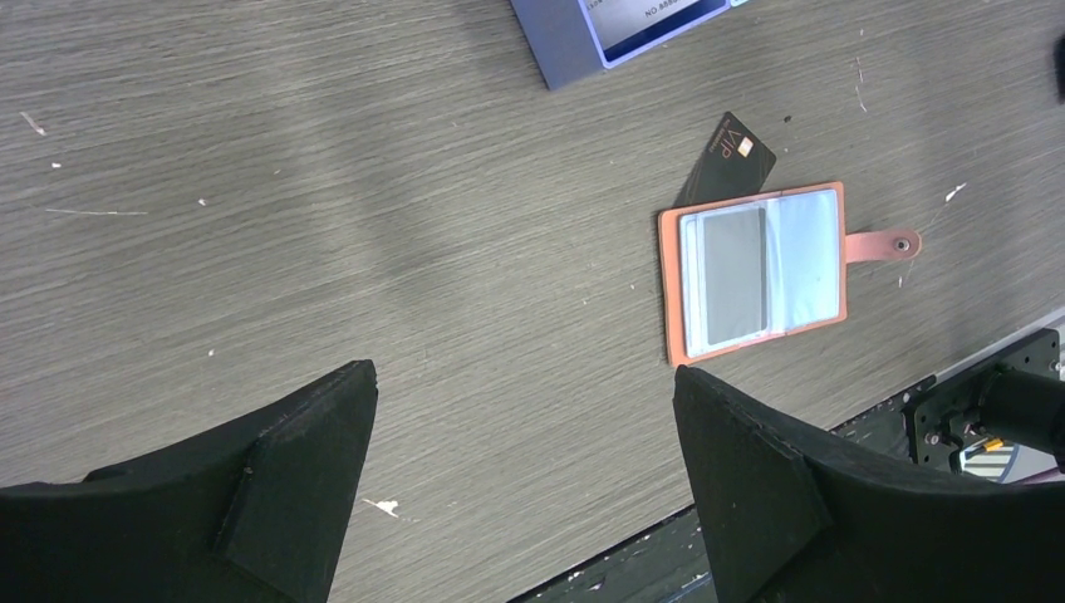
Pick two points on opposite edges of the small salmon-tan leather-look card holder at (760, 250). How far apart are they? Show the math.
Actual size ≈ 10.4 cm
Edge pixels: (776, 192), (800, 332)
Size in the image = √((800 − 776)² + (332 − 192)²) = 142 px
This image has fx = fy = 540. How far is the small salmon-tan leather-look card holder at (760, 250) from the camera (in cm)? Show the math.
Depth = focal length × actual size ÷ size in the image = 540 × 10.4 ÷ 142 = 39.5 cm
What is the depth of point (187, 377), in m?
0.264
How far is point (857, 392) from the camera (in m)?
0.441
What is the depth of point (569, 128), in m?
0.315
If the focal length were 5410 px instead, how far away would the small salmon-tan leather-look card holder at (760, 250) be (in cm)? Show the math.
Depth = focal length × actual size ÷ size in the image = 5410 × 10.4 ÷ 142 = 396.2 cm
